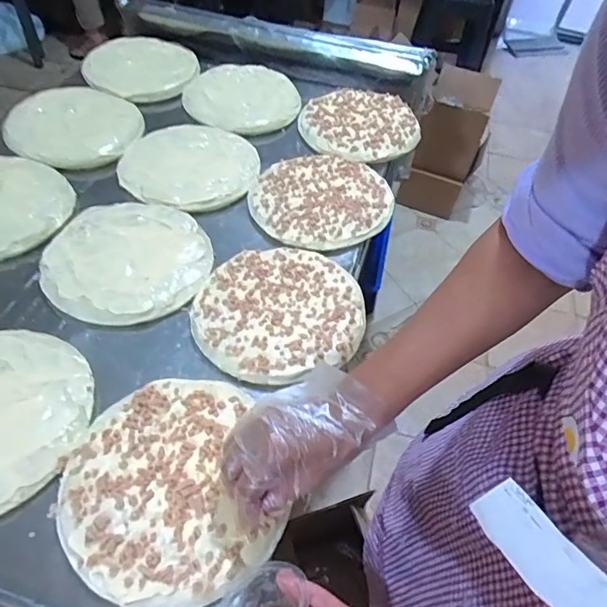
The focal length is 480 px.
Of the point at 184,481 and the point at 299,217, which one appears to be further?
the point at 299,217

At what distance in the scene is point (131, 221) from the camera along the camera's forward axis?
625 mm

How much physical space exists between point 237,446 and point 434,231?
1.627 meters

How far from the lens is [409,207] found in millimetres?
1869

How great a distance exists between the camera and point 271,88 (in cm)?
85.9

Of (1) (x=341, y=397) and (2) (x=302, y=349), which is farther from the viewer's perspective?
(2) (x=302, y=349)

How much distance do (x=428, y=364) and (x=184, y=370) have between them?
0.261 metres

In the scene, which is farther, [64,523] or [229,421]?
[229,421]

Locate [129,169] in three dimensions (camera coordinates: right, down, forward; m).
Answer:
(-0.250, -0.193, 0.694)

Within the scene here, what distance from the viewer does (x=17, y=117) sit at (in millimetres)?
705

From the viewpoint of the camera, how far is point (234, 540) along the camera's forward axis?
392 millimetres

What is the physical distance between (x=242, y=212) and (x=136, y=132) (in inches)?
8.72

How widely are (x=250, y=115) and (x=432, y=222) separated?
4.015 ft

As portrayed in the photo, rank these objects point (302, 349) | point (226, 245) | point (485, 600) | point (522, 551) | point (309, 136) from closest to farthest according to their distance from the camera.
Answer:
point (522, 551) < point (485, 600) < point (302, 349) < point (226, 245) < point (309, 136)

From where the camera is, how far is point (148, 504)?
407 mm

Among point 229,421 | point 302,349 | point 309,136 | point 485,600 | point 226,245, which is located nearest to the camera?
point 485,600

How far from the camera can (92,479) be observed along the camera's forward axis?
1.360ft

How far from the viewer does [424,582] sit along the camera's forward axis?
0.472 m

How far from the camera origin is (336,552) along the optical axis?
0.884 m

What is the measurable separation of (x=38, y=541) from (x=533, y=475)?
0.402 metres

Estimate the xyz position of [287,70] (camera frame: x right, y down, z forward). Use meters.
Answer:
(-0.029, -0.441, 0.910)

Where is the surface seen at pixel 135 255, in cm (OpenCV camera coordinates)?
(-20.7, -6.0, 59.5)

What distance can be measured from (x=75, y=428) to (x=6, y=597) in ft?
0.450
